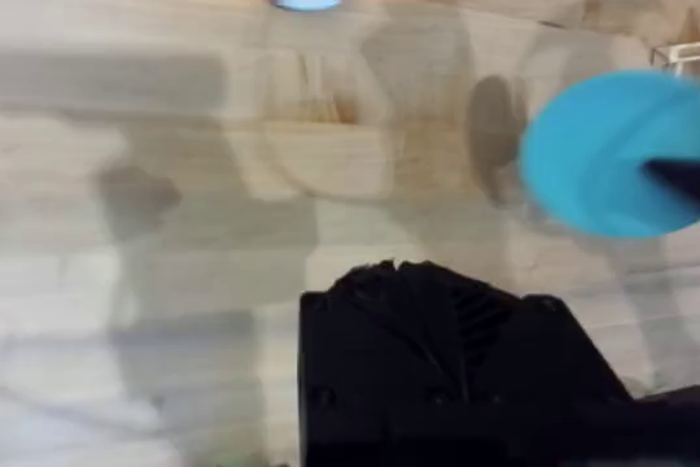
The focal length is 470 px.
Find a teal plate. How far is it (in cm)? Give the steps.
Pixel: (609, 148)
Opposite edges: (611, 73), (611, 236)
Apparent size = 236 - 73 = 163 px
Real size ≈ 11.1 cm
Depth = focal length * real size / apparent size = 470 * 11.1 / 163 = 32.0 cm
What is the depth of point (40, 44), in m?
0.26
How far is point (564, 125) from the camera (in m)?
0.31
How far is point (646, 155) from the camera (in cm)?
28.9
